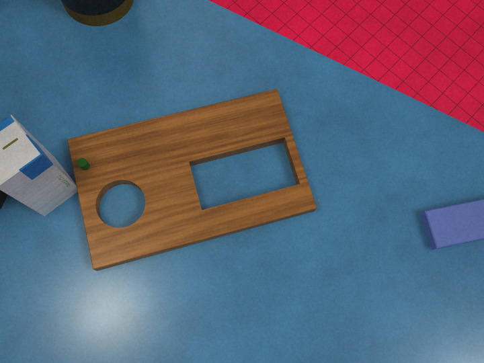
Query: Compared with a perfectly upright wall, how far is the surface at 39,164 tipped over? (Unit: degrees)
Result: About 0°
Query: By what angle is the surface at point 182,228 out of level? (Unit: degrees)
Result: About 0°
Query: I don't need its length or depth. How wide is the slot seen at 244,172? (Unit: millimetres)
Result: About 39 millimetres
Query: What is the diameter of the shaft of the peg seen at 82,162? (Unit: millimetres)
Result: About 7 millimetres
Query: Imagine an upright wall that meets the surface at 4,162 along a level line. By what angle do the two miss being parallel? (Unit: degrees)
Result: About 90°
